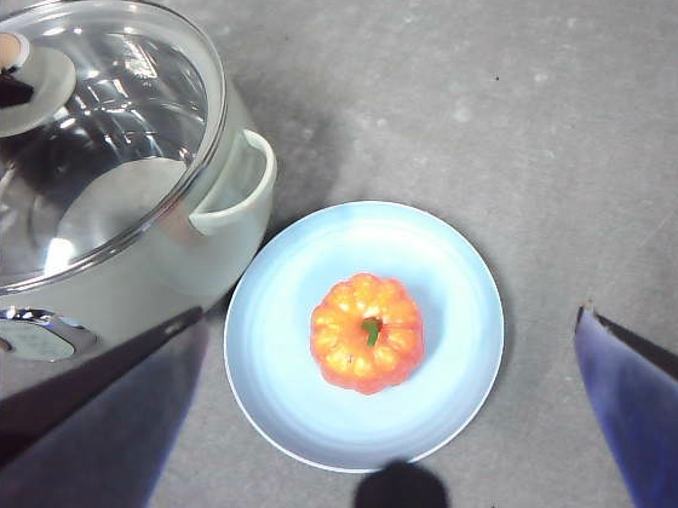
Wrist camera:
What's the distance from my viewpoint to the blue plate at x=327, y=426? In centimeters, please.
37.7 cm
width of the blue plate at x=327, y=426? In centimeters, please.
19.9 cm
